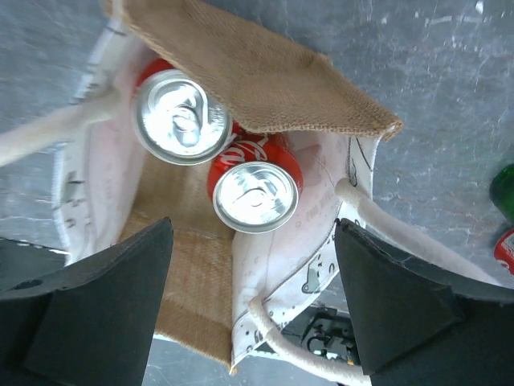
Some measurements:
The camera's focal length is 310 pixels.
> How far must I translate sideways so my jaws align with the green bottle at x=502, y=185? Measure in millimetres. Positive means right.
263
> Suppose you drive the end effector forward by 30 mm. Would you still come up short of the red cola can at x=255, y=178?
Yes.
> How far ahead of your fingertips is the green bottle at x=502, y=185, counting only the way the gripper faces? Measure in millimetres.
132
